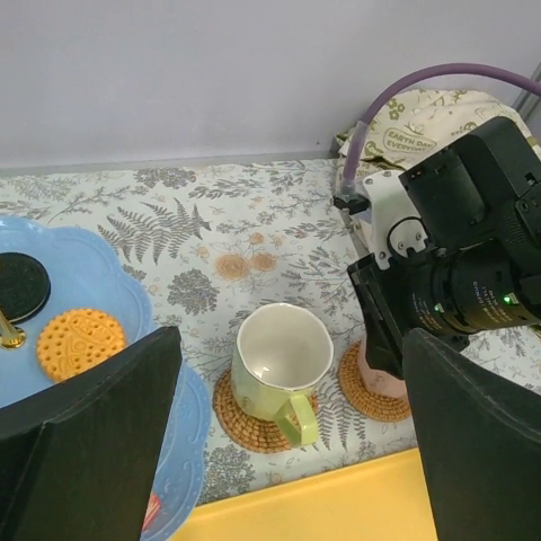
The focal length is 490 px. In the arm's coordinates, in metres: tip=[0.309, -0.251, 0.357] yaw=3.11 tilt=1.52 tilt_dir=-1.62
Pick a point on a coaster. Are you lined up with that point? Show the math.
Coaster: pixel (388, 410)
Where the gripper would land if lowered vertically: (207, 532)
Gap right in the picture ≈ 0.179 m
Gap up in the picture ≈ 0.124 m
Picture right, in the arm's axes = (cos(yaw), sin(yaw)) = (cos(3.11), sin(3.11)) = (-1.000, 0.032)
Picture up, in the arm's axes = (-sin(yaw), cos(yaw)) = (-0.032, -1.000)
Move = gap right × picture right + gap up × picture up = 0.179 × (-1.000, 0.032) + 0.124 × (-0.032, -1.000) = (-0.183, -0.118) m
New position = tip + move = (0.309, -0.251) + (-0.183, -0.118) = (0.126, -0.369) m
Length of the move = √((-0.183)² + (-0.118)²) = 0.218 m
Lined up (within 0.02 m)? 0.218 ≥ 0.02, so no
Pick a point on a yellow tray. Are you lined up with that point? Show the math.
Yellow tray: pixel (358, 502)
Where the gripper would land if lowered vertically: (207, 532)
Gap right in the picture ≈ 0.139 m
Gap up in the picture ≈ 0.030 m
Picture right, in the arm's axes = (cos(yaw), sin(yaw)) = (cos(3.11), sin(3.11)) = (-1.000, 0.032)
Picture up, in the arm's axes = (-sin(yaw), cos(yaw)) = (-0.032, -1.000)
Move = gap right × picture right + gap up × picture up = 0.139 × (-1.000, 0.032) + 0.030 × (-0.032, -1.000) = (-0.140, -0.026) m
New position = tip + move = (0.309, -0.251) + (-0.140, -0.026) = (0.169, -0.277) m
Length of the move = √((-0.140)² + (-0.026)²) = 0.142 m
Lined up (within 0.02 m)? 0.142 ≥ 0.02, so no
